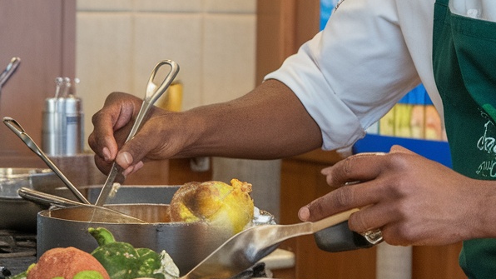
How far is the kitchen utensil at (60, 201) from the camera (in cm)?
179.7
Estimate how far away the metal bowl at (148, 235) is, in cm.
158.0
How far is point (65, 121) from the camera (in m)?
4.50
